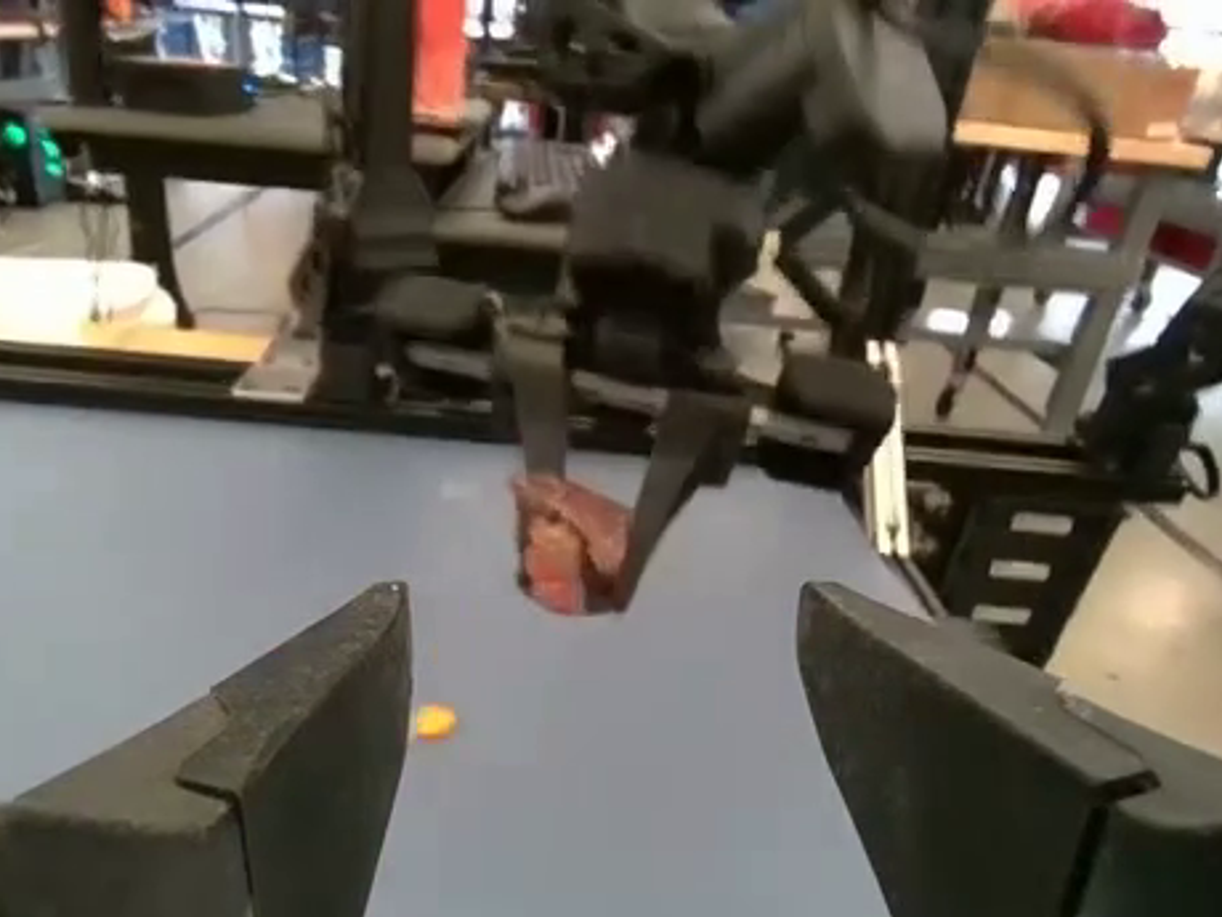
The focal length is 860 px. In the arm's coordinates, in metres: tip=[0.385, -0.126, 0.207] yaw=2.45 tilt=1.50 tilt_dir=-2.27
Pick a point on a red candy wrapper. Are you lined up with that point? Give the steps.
Red candy wrapper: at (572, 522)
Spot straight below the gripper: below the picture
Error right in the picture ≈ 0.010 m
Error up in the picture ≈ 0.168 m
Picture right, in the arm's axes = (cos(yaw), sin(yaw)) = (cos(2.45), sin(2.45)) = (-0.770, 0.638)
Picture up, in the arm's axes = (-sin(yaw), cos(yaw)) = (-0.638, -0.770)
Move = error right × picture right + error up × picture up = 0.010 × (-0.770, 0.638) + 0.168 × (-0.638, -0.770) = (-0.115, -0.123) m
Goal = tip + move = (0.385, -0.126) + (-0.115, -0.123) = (0.270, -0.249) m
Length of the move = √((-0.115)² + (-0.123)²) = 0.168 m
Lined up (within 0.02 m)? 0.168 ≥ 0.02, so no
